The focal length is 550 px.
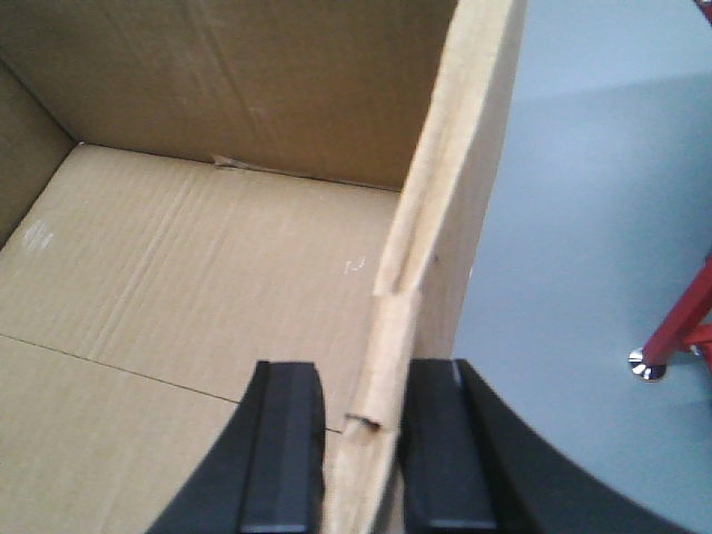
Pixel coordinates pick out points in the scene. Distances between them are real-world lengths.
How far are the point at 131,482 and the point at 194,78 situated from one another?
0.709 ft

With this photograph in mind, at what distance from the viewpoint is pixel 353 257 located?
32.0cm

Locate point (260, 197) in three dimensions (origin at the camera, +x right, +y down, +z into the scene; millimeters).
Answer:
(-62, -33, 353)

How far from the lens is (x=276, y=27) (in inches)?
9.91

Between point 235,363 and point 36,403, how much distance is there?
0.382 feet

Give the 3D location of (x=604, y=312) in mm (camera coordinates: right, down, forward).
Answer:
(487, 126, 1058)

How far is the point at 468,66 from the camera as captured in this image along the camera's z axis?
117 mm

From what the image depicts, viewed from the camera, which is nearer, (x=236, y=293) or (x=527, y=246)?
(x=236, y=293)

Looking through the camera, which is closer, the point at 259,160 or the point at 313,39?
the point at 313,39

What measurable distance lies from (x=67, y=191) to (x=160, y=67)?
141 millimetres

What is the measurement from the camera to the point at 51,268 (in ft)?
1.153

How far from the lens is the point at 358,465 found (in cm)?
8.9

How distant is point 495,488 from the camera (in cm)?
7.5

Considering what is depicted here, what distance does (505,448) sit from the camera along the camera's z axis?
0.079 meters

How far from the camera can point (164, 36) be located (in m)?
0.275

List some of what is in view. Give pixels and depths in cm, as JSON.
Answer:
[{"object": "box floor", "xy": [200, 278], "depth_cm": 32.9}]

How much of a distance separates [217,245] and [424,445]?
273 millimetres

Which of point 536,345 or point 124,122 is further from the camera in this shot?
point 536,345
